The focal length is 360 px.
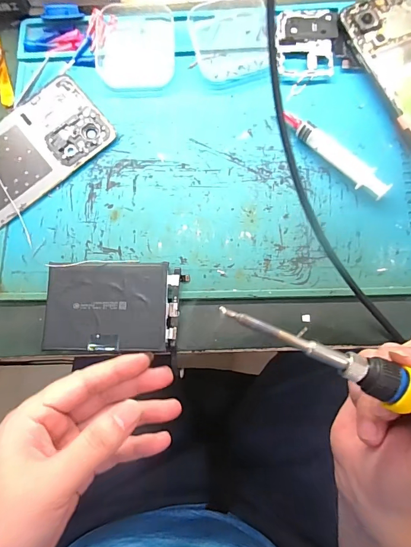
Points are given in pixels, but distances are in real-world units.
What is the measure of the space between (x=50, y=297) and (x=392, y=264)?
248mm

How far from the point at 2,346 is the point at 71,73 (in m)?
0.225

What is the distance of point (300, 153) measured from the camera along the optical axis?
0.920 ft

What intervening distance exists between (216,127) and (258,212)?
0.262ft

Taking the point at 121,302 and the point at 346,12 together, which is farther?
the point at 346,12

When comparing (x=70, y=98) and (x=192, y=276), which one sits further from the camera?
(x=70, y=98)

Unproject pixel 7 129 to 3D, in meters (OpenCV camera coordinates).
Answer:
(-0.158, -0.115, 0.289)

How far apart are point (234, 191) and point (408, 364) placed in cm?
16.9

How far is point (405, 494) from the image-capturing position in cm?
17.8

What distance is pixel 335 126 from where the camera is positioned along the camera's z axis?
0.938 feet

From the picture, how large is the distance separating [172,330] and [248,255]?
0.077 metres

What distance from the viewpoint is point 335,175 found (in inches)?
10.82

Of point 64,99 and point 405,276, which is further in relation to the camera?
point 64,99

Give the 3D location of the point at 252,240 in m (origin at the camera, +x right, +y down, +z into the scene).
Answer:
(0.035, -0.025, 0.267)

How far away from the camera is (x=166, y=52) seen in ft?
0.993

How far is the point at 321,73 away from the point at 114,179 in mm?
186

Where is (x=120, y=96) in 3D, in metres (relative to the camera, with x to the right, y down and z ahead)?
(-0.070, -0.145, 0.297)

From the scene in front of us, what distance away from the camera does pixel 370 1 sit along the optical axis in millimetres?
295

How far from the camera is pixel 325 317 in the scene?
0.823 ft

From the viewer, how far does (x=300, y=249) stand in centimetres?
26.3

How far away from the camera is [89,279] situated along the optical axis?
26.0cm
